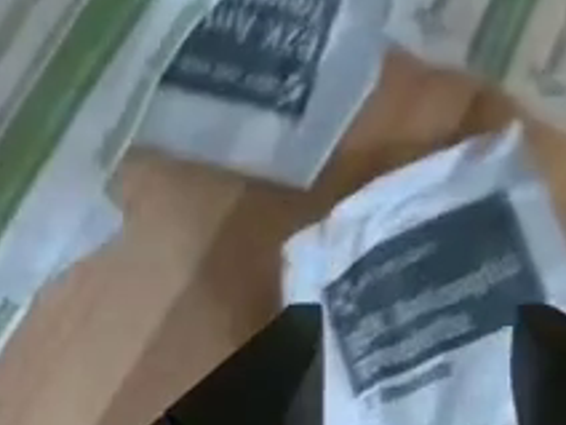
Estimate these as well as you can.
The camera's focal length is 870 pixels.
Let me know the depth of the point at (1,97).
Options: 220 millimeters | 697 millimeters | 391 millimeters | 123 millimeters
123 millimeters
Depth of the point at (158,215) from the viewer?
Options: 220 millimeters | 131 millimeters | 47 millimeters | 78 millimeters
131 millimeters
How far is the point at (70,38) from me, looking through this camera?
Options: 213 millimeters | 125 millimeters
125 millimeters
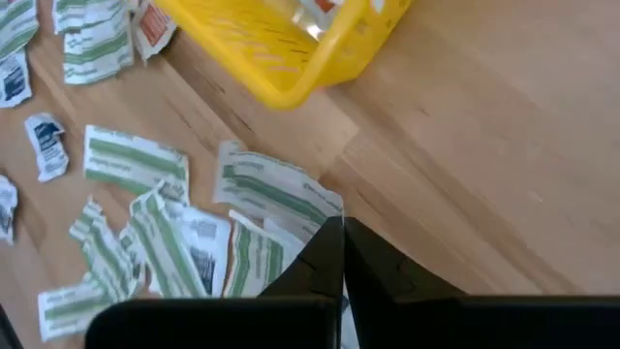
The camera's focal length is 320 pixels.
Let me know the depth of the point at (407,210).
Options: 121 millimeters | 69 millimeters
121 millimeters
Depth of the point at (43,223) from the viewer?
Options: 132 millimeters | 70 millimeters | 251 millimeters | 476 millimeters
251 millimeters
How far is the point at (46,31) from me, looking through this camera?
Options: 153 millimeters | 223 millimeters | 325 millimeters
223 millimeters
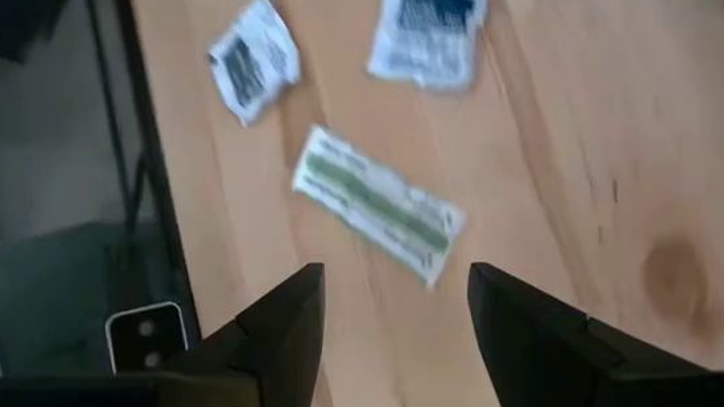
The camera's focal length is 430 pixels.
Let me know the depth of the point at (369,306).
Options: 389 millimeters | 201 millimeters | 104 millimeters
201 millimeters
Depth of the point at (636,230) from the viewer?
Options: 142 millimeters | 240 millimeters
142 millimeters
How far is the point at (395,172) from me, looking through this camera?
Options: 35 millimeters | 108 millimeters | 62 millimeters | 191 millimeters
191 millimeters
